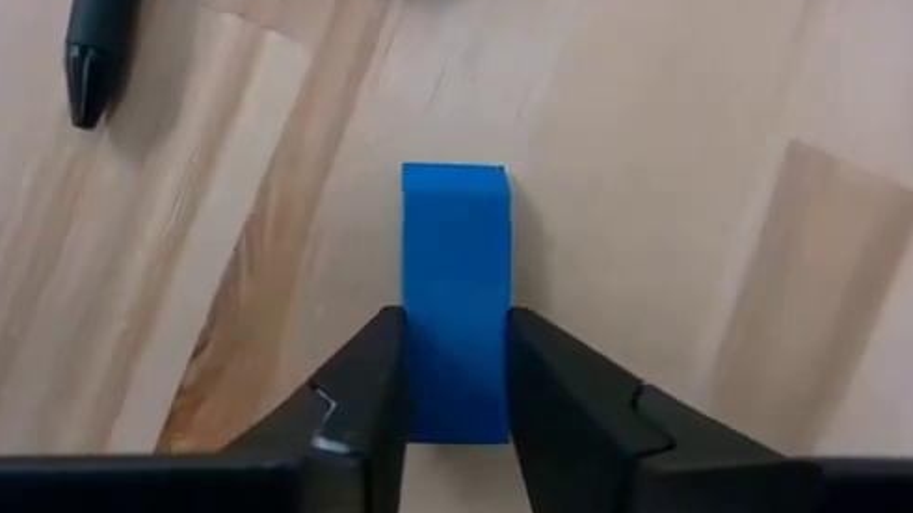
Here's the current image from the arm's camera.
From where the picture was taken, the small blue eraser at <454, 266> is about 10.3 cm away.
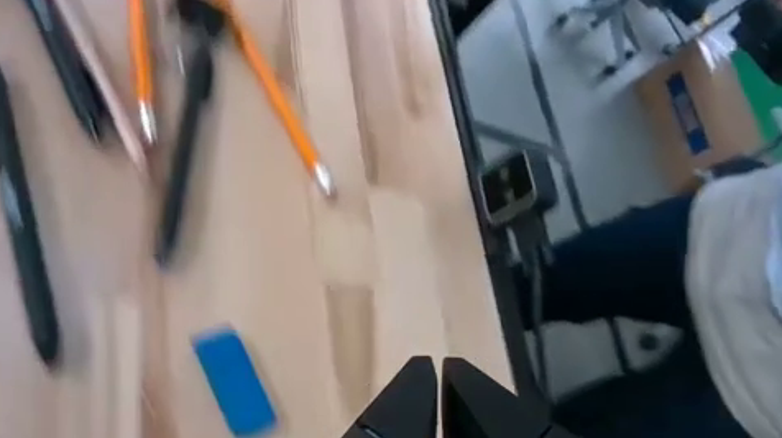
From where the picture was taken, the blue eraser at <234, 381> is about 25.1 cm away.
